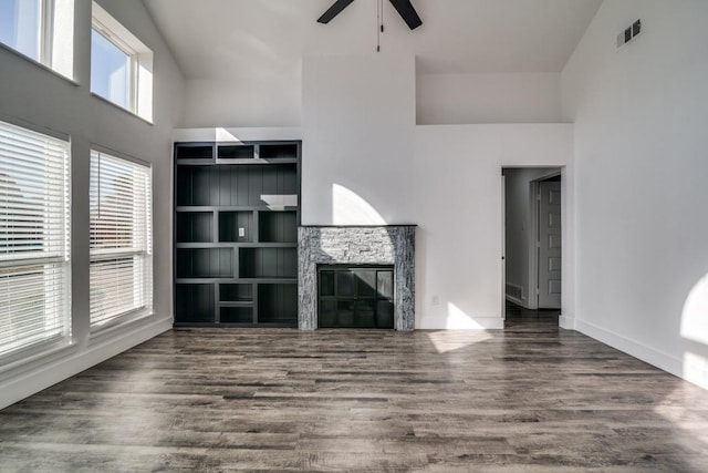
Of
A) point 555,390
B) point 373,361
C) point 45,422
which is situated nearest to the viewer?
point 45,422

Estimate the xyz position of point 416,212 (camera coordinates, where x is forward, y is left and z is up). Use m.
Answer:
(4.89, -0.82, 0.32)

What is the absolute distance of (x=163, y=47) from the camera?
4.74 m

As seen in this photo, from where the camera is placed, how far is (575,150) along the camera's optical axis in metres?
4.84

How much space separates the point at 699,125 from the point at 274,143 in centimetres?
433

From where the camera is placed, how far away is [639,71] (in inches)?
145

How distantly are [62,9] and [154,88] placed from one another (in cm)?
132

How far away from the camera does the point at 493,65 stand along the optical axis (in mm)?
5070

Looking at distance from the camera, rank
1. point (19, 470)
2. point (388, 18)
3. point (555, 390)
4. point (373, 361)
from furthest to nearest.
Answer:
point (388, 18)
point (373, 361)
point (555, 390)
point (19, 470)

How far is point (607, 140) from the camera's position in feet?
13.8

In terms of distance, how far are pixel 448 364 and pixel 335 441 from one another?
1657 mm

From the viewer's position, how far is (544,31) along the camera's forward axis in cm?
459

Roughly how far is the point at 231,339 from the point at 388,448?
2829 mm

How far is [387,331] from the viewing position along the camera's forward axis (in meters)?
4.76

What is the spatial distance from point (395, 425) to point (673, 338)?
274cm

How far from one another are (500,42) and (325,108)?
237cm

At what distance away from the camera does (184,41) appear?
187 inches

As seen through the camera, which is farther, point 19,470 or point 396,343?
point 396,343

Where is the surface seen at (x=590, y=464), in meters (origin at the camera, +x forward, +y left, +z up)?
(2.01, -1.28, -1.23)

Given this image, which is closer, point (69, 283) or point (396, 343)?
point (69, 283)

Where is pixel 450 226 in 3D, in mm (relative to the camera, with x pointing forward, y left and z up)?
(4879, -1270, 131)

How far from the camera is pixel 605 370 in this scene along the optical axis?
3.39 m

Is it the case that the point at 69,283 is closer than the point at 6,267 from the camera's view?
No
